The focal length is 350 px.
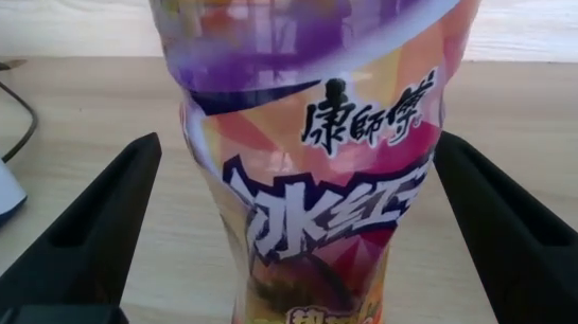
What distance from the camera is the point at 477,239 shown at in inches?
3.83

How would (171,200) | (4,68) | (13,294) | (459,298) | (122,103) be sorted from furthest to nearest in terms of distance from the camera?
(4,68)
(122,103)
(171,200)
(459,298)
(13,294)

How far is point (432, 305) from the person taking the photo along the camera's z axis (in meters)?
0.16

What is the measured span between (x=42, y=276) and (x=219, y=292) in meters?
0.11

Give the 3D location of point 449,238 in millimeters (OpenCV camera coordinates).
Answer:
(86, 41, 189)

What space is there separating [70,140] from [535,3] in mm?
458

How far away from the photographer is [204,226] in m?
0.20

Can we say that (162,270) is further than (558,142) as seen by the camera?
No

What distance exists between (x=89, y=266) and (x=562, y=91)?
38.9 cm

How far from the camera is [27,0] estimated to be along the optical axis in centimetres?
43.1

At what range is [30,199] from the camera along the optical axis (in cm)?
23.8

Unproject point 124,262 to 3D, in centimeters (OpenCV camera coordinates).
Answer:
(-4.3, 2.6, 8.7)

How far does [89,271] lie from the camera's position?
0.07 m

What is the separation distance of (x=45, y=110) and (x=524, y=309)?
40.3cm

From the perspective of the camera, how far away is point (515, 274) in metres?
0.08

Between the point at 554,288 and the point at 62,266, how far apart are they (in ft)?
0.32

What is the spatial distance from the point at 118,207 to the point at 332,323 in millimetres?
64

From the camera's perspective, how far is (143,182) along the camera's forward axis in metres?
0.10

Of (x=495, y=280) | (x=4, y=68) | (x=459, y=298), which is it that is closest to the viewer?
(x=495, y=280)

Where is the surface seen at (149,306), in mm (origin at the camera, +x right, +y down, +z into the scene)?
(-68, 70, 163)

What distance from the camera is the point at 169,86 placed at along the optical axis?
0.36m

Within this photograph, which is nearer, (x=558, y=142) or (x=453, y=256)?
(x=453, y=256)

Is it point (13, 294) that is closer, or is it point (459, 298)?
point (13, 294)
